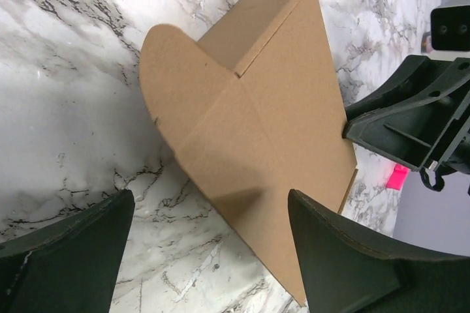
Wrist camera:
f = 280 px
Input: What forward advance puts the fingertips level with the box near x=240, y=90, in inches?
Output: Something like 1.2in.
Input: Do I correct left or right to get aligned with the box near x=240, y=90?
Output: Right, judging by the image.
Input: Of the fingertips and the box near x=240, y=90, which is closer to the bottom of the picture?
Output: The fingertips are nearer the bottom of the picture than the box near x=240, y=90.
